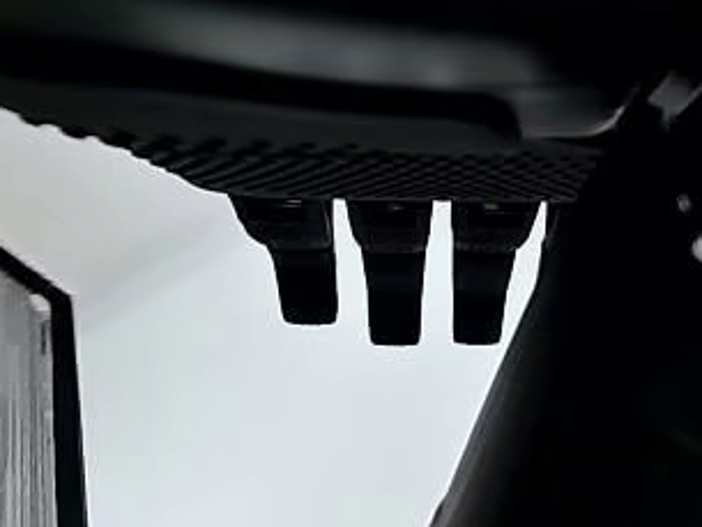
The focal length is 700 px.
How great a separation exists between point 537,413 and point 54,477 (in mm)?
1201

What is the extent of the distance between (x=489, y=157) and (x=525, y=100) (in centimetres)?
1.2

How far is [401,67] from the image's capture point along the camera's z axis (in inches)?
2.58

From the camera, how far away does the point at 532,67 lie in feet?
0.21

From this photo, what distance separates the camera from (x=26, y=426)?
1.13 meters

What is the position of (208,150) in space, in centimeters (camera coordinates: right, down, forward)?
(-1.6, -1.3, 8.5)

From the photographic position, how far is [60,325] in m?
1.38

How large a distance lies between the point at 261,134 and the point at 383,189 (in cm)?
2.1

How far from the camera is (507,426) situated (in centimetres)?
7.2

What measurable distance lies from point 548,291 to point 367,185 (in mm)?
32

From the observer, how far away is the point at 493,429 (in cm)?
7.5

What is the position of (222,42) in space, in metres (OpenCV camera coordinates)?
(-0.011, -0.019, 0.066)

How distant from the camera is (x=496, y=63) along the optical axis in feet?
0.21

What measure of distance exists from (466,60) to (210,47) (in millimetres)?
23

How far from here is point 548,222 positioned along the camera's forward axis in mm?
96

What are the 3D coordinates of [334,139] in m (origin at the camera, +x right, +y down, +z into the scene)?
(-0.001, -0.013, 0.078)

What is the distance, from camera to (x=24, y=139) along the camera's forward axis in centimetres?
133.7
